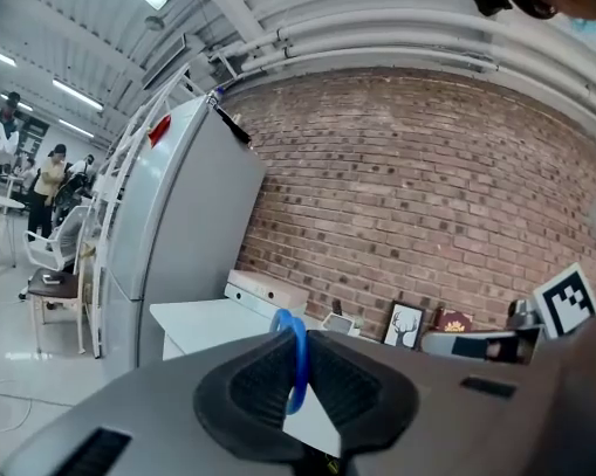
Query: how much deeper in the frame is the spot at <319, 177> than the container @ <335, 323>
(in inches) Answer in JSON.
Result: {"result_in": 15.0}
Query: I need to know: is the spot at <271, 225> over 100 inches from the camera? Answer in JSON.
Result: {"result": false}
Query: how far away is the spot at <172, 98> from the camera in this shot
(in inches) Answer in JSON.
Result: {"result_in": 37.2}
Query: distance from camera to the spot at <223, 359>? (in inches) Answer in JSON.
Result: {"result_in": 2.4}
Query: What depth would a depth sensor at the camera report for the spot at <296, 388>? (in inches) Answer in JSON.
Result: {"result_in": 3.6}
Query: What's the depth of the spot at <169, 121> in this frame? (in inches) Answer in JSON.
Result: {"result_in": 24.4}
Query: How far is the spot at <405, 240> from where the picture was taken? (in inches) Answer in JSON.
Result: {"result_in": 29.1}
